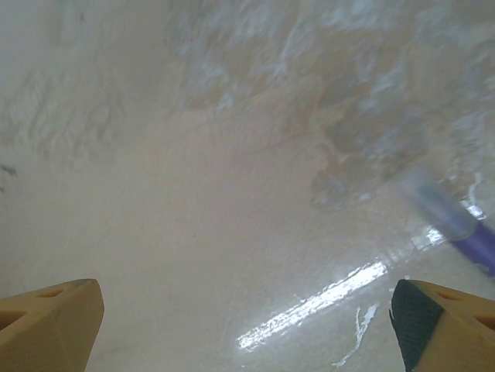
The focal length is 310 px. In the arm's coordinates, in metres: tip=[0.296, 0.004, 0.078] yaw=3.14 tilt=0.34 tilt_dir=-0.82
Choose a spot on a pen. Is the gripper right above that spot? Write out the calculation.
Pen: pixel (456, 225)
Going straight down, the gripper lands at: (279, 221)
Gap right in the image ≈ 0.081 m
Gap up in the image ≈ 0.005 m
Image right, in the arm's axes = (cos(yaw), sin(yaw)) = (cos(3.14), sin(3.14)) = (-1.000, 0.002)
Image up, in the arm's axes = (-sin(yaw), cos(yaw)) = (-0.002, -1.000)
Move = gap right × image right + gap up × image up = 0.081 × (-1.000, 0.002) + 0.005 × (-0.002, -1.000) = (-0.081, -0.005) m
New position = tip + move = (0.296, 0.004) + (-0.081, -0.005) = (0.215, -0.001) m
Distance to move = √((-0.081)² + (-0.005)²) = 0.081 m
Lined up (within 0.02 m)? 0.081 ≥ 0.02, so no
